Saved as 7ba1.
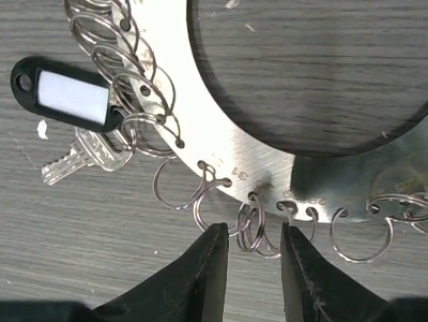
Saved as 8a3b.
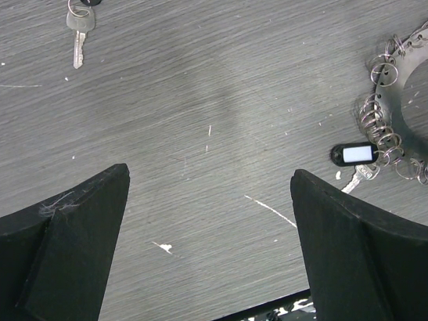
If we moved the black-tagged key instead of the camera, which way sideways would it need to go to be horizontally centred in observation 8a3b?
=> Left.
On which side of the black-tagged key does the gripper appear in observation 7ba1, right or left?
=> Right.
